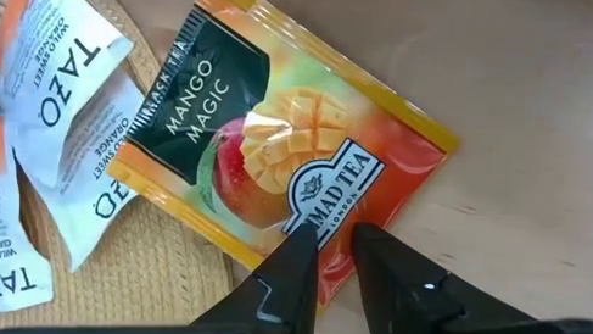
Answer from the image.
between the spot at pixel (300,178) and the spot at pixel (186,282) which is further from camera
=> the spot at pixel (186,282)
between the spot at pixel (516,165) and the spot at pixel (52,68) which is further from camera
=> the spot at pixel (52,68)
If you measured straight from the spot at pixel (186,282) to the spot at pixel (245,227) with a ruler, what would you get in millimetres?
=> 36 millimetres
